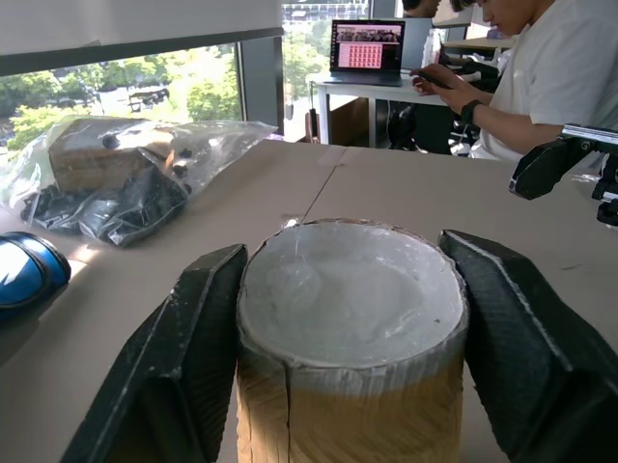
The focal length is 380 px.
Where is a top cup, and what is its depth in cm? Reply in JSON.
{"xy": [351, 328], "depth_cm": 7.7}
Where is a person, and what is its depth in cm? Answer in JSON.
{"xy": [551, 77], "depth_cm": 77.2}
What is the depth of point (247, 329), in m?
0.08
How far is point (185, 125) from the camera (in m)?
0.61
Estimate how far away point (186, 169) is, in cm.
52.0
